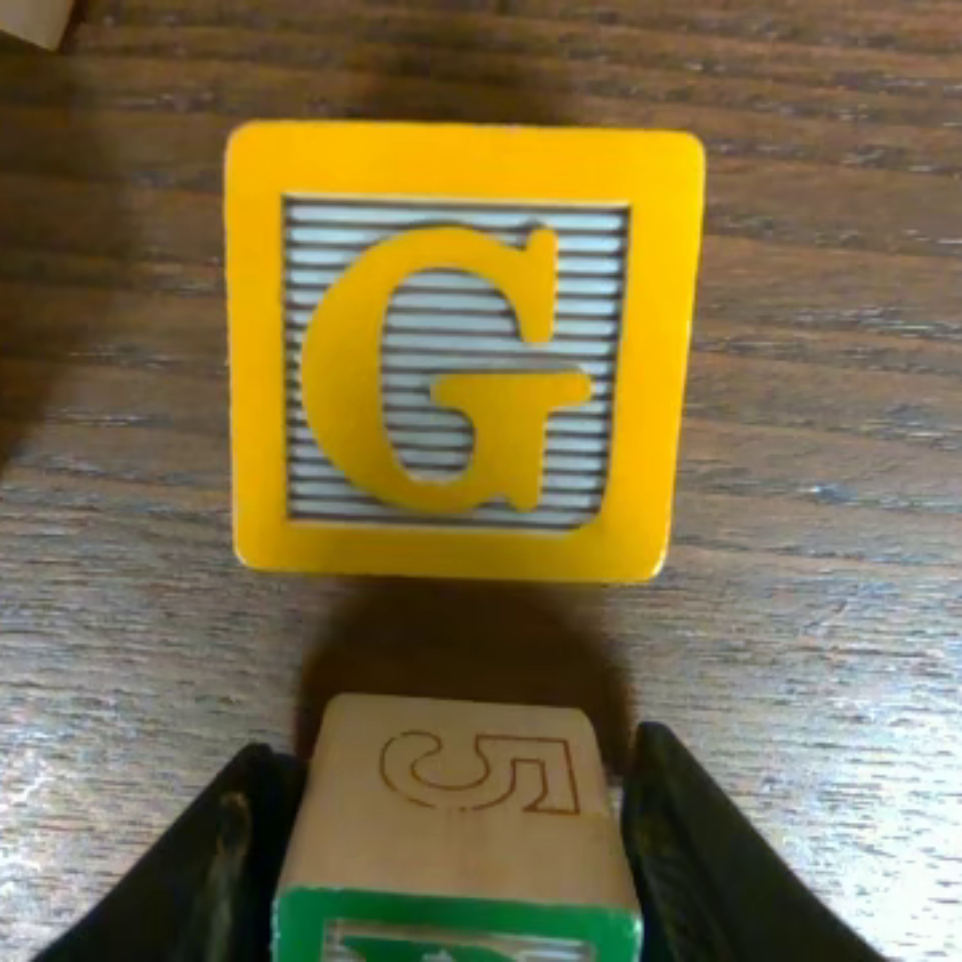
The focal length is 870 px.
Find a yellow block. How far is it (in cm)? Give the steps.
Position in the image: (463, 257)
Opposite edges: (230, 344), (684, 358)
Apparent size = √((684 - 230)² + (358 - 344)²) = 454 px
Actual size ≈ 3.3 cm
Distance = focal length · actual size / apparent size = 870 · 3.3 / 454 = 6.3 cm
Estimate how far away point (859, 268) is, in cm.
8.7
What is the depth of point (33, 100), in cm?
8.6
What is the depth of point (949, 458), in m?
0.092
